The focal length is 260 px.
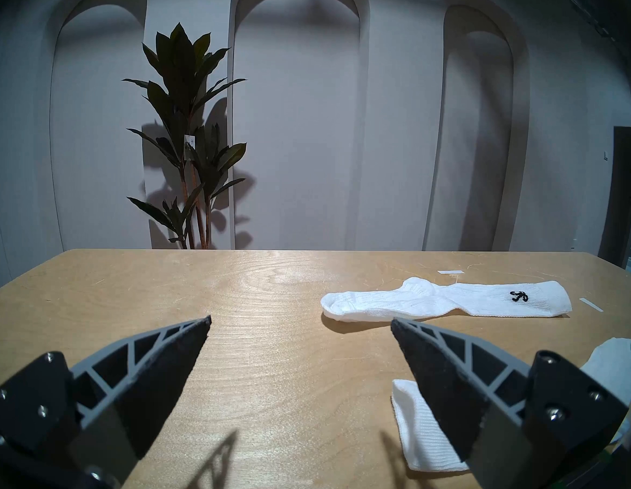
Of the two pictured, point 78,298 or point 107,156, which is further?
point 107,156

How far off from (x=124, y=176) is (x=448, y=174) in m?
2.235

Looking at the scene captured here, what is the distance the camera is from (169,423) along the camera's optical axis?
0.141 metres

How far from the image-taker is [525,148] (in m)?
1.725

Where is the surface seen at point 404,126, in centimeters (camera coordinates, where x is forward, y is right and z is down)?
(156.4, 54.5, -71.9)

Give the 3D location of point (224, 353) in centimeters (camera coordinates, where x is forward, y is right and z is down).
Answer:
(20.9, -7.6, 9.1)

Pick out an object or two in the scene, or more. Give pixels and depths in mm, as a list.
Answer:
- cuff [425,431]: 132 mm

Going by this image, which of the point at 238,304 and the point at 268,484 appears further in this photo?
the point at 238,304

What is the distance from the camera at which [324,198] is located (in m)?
1.797

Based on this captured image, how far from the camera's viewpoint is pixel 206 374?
18.6cm

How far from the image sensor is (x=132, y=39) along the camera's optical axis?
1303 mm

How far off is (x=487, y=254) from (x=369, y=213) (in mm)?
1198

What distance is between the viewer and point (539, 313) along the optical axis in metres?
0.285

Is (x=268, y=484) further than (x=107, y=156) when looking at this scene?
No

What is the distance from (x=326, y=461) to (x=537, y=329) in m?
0.274

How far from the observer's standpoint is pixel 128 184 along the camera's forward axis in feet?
5.072

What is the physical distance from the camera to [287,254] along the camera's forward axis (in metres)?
0.451

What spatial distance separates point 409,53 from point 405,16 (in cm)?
23.5
